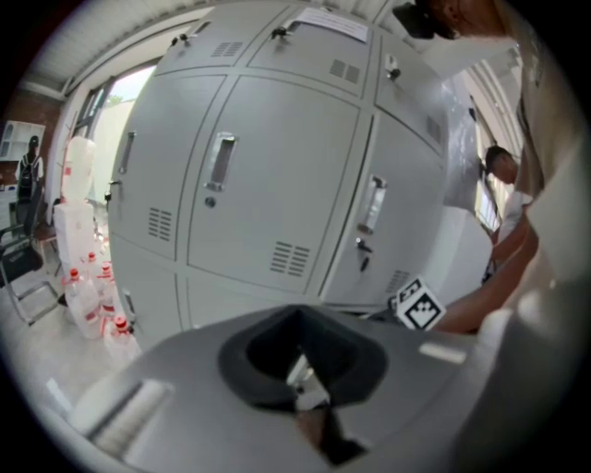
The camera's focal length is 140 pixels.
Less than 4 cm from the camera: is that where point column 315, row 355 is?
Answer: No.
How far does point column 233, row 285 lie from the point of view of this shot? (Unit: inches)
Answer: In this image, the depth of point column 233, row 285 is roughly 10.5 in.
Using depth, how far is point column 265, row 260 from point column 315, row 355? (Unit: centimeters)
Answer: Point column 265, row 260 and point column 315, row 355 are 20.4 cm apart.
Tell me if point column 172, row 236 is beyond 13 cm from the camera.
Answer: Yes.
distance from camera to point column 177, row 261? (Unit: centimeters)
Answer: From the lens, point column 177, row 261 is about 24.4 cm away.
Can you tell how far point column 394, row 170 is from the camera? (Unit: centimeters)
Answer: Point column 394, row 170 lies at roughly 24.4 cm from the camera.
